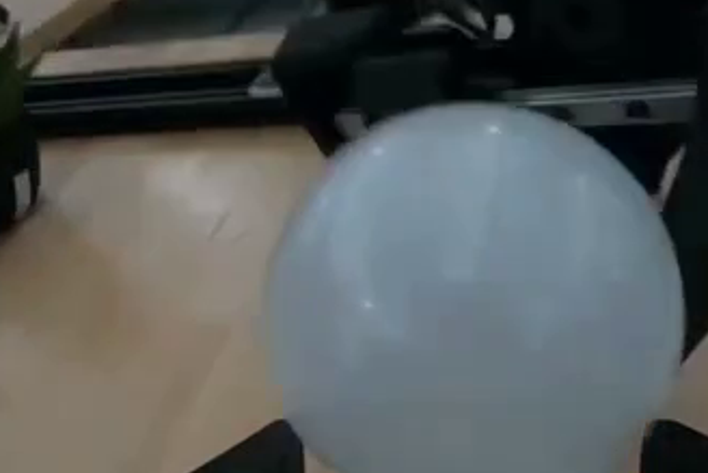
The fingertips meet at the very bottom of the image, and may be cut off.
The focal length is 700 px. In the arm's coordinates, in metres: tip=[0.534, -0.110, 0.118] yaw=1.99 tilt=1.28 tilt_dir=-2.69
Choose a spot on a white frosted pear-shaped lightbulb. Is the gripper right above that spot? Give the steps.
White frosted pear-shaped lightbulb: at (473, 307)
Going straight down, the gripper lands: below the image
Error right in the image ≈ 0.001 m
Error up in the image ≈ -0.016 m (as if seen from straight overhead; perspective puts the point's pixel above the landing spot)
Image right, in the arm's axes = (cos(yaw), sin(yaw)) = (cos(1.99), sin(1.99)) = (-0.407, 0.913)
Image up, in the arm's axes = (-sin(yaw), cos(yaw)) = (-0.913, -0.407)
Move = error right * image right + error up * image up = 0.001 * (-0.407, 0.913) + (-0.016) * (-0.913, -0.407) = (0.014, 0.007) m
Target = tip + move = (0.534, -0.110) + (0.014, 0.007) = (0.548, -0.103) m
Distance to move = sqrt(0.014^2 + 0.007^2) = 0.016 m
Lined up (within 0.02 m)? 0.016 < 0.02, so yes
